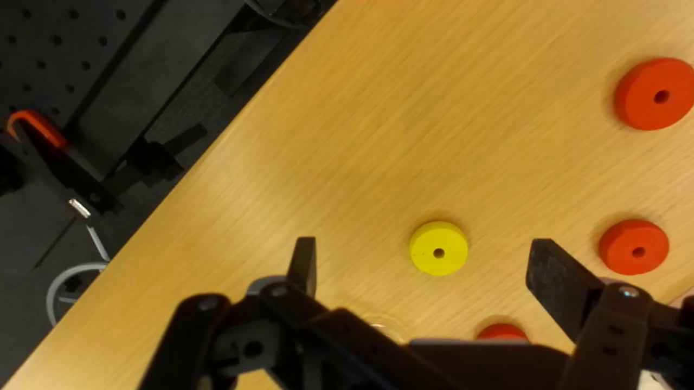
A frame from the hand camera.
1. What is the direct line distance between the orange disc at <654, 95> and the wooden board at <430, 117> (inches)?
Just about 4.5 inches.
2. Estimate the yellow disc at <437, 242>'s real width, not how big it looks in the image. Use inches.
Close to 1.4 inches.
